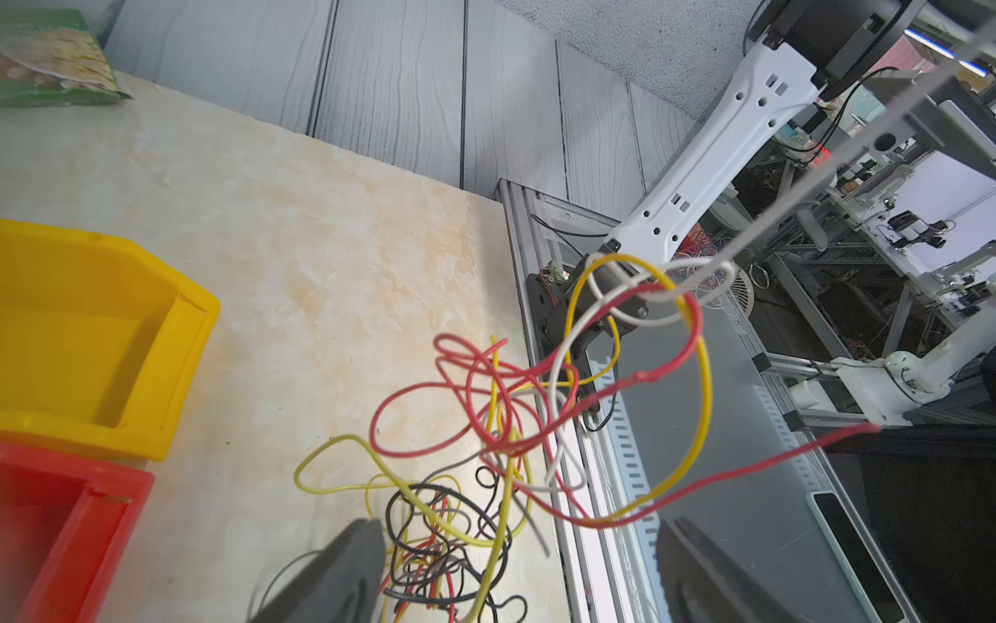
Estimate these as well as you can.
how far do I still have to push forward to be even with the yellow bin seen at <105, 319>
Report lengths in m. 0.164m
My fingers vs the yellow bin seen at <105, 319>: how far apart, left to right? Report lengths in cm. 29.0cm left
